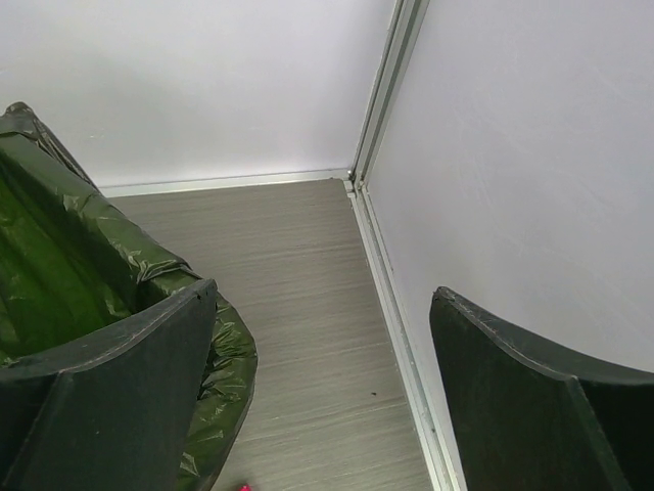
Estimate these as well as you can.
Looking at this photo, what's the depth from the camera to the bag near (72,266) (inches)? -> I'd estimate 12.5 inches.
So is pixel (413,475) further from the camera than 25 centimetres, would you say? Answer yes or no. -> Yes.
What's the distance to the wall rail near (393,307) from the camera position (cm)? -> About 65.0 centimetres.
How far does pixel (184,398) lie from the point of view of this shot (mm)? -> Estimated at 120 millimetres.
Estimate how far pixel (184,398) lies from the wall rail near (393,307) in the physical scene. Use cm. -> They're about 55.3 centimetres apart.
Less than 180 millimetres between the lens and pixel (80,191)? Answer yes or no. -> No.
